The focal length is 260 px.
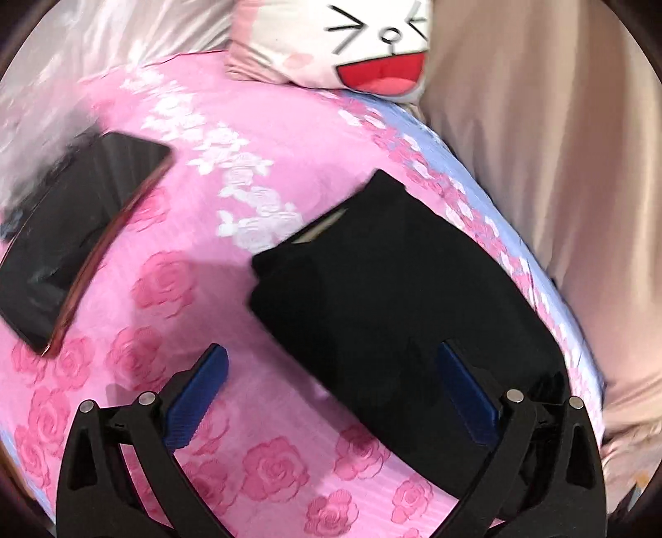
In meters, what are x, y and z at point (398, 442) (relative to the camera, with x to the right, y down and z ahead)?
(0.037, 0.095, 0.113)

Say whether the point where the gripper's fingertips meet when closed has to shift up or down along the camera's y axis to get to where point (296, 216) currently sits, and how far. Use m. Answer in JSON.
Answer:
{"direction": "up", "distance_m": 0.073}

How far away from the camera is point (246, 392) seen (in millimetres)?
104

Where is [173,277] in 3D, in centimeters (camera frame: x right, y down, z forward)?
(-8.2, 0.4, 11.5)

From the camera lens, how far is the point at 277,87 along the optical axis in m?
0.283

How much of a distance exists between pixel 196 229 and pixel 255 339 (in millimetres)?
74

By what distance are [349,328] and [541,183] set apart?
1.357ft

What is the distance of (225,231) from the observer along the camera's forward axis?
14.5cm

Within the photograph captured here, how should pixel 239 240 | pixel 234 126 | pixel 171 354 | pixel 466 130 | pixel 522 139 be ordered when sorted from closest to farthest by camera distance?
pixel 171 354 < pixel 239 240 < pixel 234 126 < pixel 522 139 < pixel 466 130

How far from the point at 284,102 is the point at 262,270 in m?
0.250

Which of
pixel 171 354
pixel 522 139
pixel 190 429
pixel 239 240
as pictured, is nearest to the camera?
pixel 190 429

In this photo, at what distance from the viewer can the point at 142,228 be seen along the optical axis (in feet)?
0.388

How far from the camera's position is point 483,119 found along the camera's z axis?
31.6 cm

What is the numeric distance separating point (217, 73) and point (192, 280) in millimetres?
315

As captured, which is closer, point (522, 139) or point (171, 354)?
point (171, 354)

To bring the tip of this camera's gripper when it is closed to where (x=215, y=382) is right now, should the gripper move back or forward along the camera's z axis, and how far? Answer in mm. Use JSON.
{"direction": "back", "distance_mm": 38}

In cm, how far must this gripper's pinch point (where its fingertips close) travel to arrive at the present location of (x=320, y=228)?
7.5

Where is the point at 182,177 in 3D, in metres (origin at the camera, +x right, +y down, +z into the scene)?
(-0.104, -0.064, 0.148)

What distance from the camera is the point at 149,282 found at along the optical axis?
0.107 m

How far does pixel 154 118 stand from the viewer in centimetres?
16.3

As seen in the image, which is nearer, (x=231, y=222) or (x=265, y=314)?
(x=265, y=314)

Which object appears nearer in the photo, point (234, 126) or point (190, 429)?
point (190, 429)

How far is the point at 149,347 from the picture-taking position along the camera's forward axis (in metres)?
0.092

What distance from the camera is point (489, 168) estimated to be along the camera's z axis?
1.200ft

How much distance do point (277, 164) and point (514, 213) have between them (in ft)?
1.381

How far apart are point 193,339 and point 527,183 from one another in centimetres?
48.6

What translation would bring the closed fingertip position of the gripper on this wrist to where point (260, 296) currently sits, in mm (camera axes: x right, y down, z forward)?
(-36, -21, -1)
